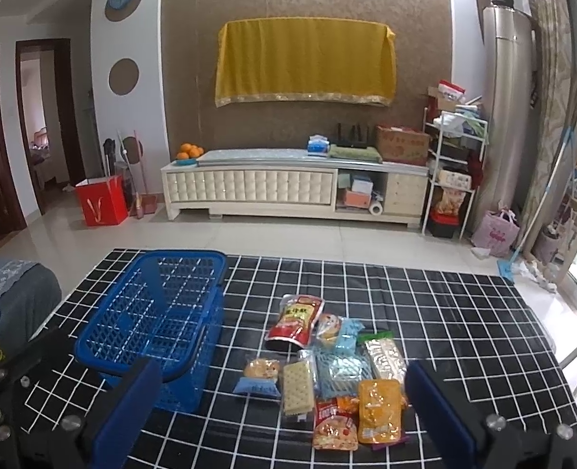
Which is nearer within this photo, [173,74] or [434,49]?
[434,49]

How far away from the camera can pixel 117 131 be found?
78.55 inches

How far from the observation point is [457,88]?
60.50 inches

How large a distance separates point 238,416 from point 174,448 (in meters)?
0.10

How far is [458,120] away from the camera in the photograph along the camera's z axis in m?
1.44

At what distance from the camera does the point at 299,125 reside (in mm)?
1936

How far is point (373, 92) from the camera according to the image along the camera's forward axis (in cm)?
171.9

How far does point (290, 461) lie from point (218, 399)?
0.14 metres

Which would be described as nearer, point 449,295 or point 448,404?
point 448,404

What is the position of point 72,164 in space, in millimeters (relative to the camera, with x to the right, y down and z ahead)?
(-2793, -1041, 2965)

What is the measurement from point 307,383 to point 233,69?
193.7 centimetres

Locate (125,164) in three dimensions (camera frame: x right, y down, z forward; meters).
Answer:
(-1.295, -0.609, 2.036)

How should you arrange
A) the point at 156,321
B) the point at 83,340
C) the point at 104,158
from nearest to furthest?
the point at 83,340 < the point at 156,321 < the point at 104,158

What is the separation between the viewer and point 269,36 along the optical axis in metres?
1.59

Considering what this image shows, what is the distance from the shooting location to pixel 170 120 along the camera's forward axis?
200.9cm

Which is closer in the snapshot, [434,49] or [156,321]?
[156,321]

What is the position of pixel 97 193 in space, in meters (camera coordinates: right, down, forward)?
(-1.403, -0.353, 1.810)

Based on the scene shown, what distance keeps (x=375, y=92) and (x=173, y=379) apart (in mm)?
1957

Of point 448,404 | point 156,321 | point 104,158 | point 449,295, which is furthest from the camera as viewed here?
point 104,158

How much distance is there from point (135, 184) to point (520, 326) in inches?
99.22

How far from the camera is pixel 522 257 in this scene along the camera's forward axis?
1.53m

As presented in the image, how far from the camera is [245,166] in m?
1.76

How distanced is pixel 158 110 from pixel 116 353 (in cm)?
208.0
